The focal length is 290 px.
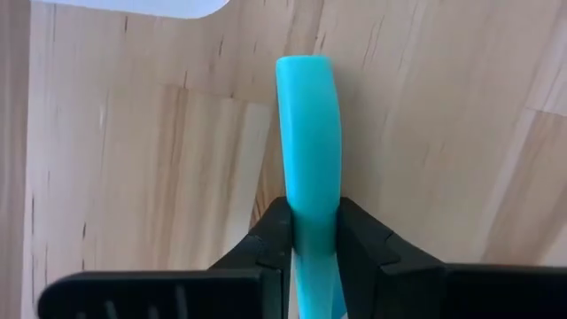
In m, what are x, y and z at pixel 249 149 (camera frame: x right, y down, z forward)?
(-0.012, -0.004, 0.098)

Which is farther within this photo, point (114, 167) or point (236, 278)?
point (114, 167)

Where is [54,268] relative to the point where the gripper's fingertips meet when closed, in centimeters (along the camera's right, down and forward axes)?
(-10.0, 2.2, 0.1)

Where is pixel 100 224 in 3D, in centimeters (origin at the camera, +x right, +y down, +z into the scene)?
(-6.9, 2.3, 10.6)

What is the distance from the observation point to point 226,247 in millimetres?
107

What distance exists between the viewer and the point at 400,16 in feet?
0.290

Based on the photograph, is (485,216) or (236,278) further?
(485,216)

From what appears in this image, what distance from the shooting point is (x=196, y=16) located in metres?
0.090

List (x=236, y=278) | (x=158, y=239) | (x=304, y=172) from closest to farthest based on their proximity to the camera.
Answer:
(x=236, y=278) < (x=304, y=172) < (x=158, y=239)

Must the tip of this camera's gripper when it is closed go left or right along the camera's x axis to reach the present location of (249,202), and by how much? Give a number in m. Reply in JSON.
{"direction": "left", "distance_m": 0.023}

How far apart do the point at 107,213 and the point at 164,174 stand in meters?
0.027

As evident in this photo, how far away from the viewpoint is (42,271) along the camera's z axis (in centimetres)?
11.0

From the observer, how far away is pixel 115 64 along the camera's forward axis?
0.306 ft

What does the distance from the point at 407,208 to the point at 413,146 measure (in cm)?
2.2

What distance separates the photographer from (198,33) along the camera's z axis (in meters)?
0.091

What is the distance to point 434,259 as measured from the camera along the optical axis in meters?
0.062

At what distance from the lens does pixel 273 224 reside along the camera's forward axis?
8.1 cm

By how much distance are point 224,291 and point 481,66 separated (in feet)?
0.332

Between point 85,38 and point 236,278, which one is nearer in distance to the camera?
point 236,278

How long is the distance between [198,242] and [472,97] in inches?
4.22

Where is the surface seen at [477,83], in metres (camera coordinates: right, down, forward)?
(0.062, -0.025, 0.092)

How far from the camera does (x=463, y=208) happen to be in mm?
101

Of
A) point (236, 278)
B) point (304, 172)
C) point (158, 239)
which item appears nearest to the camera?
point (236, 278)

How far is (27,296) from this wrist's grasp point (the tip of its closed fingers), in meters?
0.118

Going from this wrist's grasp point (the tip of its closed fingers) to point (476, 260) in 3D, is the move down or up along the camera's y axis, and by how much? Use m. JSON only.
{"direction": "down", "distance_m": 0.018}

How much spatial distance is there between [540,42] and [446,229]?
0.067 metres

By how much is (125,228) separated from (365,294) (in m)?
0.088
